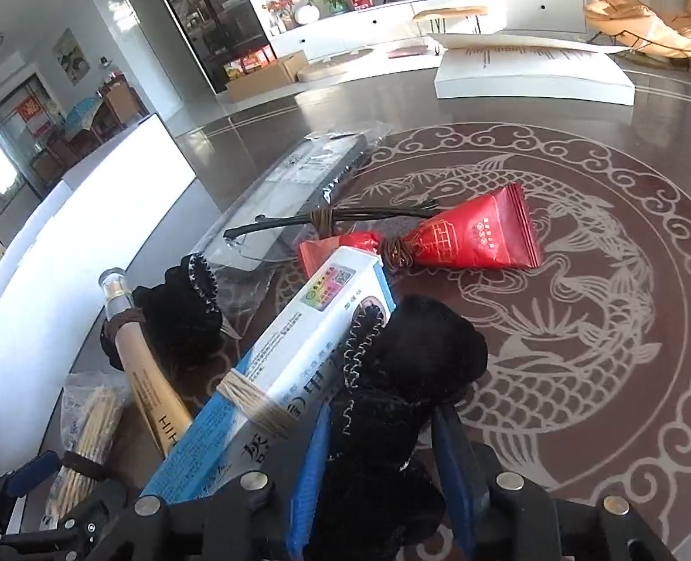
| point (357, 179) z distance from camera | 29.3 cm |
| depth excess of the blue-and-white box at (285, 376) over point (374, 474) | 3.2 cm |
| point (565, 450) vs point (415, 66) closest | point (565, 450) |
| viewer distance to point (441, 187) | 25.0 cm |
| deeper of the black fuzzy pouch at (408, 382) and point (497, 378) | point (497, 378) |
